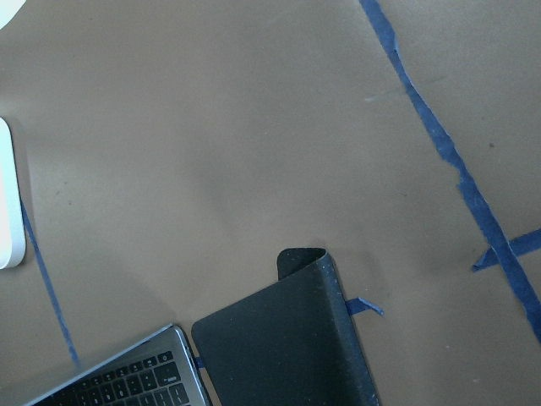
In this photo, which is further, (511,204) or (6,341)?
(6,341)

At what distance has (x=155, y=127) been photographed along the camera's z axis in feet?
1.102

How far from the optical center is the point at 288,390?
0.280 m

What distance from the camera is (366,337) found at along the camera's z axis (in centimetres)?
26.1

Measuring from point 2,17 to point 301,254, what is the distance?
0.423 meters

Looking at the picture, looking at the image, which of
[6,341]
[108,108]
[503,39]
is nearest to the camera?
[503,39]

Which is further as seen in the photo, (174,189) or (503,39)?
(174,189)

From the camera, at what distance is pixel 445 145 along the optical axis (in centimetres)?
23.5

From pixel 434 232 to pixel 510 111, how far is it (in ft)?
0.264

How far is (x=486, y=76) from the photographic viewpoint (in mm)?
223

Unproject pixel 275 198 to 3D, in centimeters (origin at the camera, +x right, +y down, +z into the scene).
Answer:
(0.3, -0.2, 28.7)

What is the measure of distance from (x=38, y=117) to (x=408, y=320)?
40.1cm

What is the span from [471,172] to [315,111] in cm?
10.6

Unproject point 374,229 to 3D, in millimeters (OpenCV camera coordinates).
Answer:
(67, 18, 256)

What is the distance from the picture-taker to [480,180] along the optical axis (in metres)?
0.227

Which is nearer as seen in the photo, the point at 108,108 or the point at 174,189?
the point at 174,189

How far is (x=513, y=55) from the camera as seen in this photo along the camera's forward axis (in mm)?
217

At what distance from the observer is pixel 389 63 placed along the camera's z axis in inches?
9.71

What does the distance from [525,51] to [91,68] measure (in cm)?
34.8

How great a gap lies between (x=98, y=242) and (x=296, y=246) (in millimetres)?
206

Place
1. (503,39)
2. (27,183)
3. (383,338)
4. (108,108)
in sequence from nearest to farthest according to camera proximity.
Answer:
1. (503,39)
2. (383,338)
3. (108,108)
4. (27,183)

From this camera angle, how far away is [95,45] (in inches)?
14.30

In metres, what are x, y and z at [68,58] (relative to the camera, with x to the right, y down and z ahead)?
(-0.199, -0.140, 0.381)
